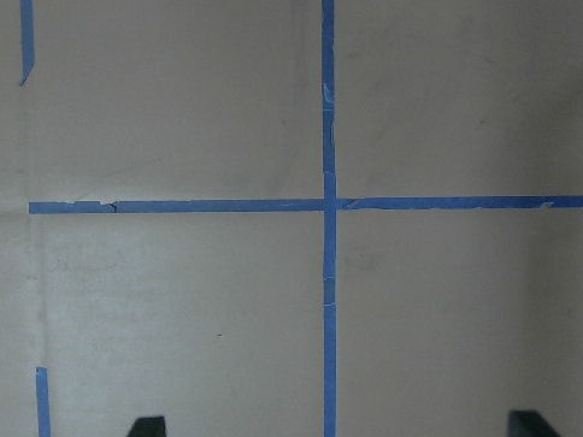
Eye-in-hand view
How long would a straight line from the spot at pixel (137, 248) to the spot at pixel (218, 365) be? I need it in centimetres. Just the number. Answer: 12.0
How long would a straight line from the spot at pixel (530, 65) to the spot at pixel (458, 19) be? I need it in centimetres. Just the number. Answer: 6.9
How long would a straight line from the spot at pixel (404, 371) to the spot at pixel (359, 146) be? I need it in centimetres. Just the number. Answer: 19.4
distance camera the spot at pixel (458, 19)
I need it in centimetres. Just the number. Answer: 45.1
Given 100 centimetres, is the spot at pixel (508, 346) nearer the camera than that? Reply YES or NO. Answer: YES
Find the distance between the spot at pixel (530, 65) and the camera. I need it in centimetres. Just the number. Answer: 45.3
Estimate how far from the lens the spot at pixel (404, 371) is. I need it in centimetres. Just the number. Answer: 47.6
